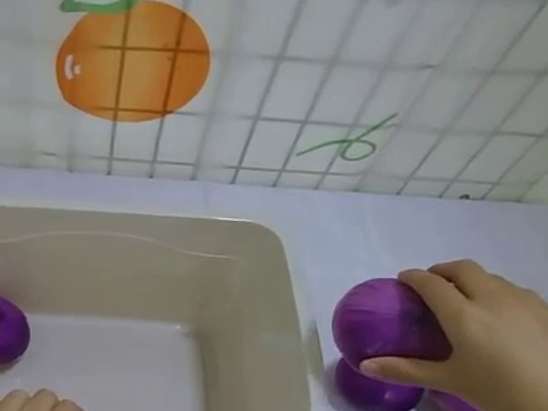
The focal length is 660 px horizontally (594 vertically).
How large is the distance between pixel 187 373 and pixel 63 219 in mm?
202

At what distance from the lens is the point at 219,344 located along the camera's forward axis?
637mm

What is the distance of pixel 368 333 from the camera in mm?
433

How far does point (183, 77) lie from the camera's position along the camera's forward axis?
2.356 feet

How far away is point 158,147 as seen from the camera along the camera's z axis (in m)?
0.797

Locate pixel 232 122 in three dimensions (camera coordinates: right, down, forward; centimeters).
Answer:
(-4.8, -10.1, 77.3)

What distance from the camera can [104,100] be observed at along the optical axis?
72.6cm

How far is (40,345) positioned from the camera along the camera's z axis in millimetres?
590

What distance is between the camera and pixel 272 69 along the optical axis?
0.726 metres

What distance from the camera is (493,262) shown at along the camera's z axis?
2.769 ft

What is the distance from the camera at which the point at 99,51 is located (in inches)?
26.44

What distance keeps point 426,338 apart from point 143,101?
17.25 inches

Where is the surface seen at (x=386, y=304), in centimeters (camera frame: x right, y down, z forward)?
(6.8, 6.9, 43.8)

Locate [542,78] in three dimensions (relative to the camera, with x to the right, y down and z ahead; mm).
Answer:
(253, -133, 790)
